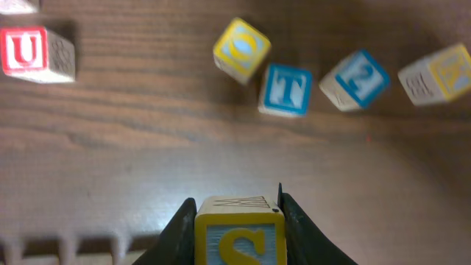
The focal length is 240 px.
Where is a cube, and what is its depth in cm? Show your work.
Location: (239, 221)
Edge pixels: (195, 230), (284, 230)
Apparent span = 284 - 195 = 89 px
Real span: about 2.9 cm
Depth = focal length * real span / apparent span = 240 * 2.9 / 89 = 7.8 cm
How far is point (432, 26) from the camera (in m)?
0.196
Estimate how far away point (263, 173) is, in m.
0.193
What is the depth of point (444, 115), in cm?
19.6
